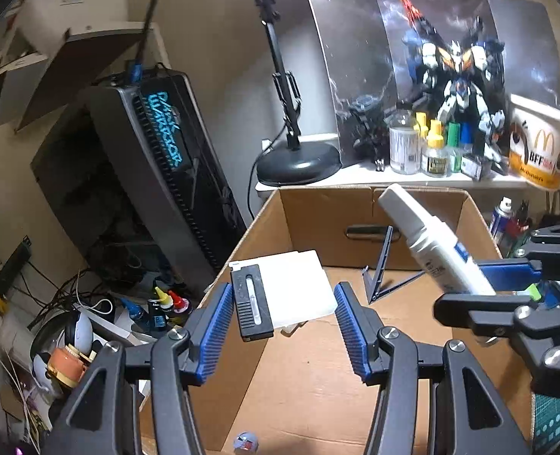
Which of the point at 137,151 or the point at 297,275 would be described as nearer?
the point at 297,275

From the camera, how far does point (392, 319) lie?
0.285 m

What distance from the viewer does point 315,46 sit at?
0.344m

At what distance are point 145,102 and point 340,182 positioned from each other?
0.317 m

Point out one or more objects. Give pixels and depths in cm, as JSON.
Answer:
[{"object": "black computer tower", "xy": [163, 171], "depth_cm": 31.3}, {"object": "plain beige wall", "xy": [216, 49], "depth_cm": 37.3}, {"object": "black round-based stand", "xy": [299, 164], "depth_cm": 36.2}, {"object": "white-and-black case", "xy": [281, 293], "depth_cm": 11.7}, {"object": "curved poster", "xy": [361, 49], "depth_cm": 29.1}, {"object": "dark folding stand", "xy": [380, 269], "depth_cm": 29.9}]

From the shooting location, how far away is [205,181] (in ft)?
1.321

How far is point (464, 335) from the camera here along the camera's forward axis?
194 mm

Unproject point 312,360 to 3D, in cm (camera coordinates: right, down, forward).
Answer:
(4.1, 17.2, 26.8)

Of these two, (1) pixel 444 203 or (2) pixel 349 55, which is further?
(2) pixel 349 55

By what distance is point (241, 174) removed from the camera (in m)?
0.536

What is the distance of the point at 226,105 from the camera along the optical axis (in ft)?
1.477

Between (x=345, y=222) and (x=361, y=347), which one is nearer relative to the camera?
(x=361, y=347)

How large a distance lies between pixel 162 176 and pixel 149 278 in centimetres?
46.3

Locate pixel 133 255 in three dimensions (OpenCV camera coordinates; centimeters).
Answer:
(-44.5, 8.5, 61.3)

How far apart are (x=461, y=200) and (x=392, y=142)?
0.133 m

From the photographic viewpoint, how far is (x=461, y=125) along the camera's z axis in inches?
10.80

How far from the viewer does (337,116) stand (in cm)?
32.3

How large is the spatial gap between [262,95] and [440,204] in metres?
0.388
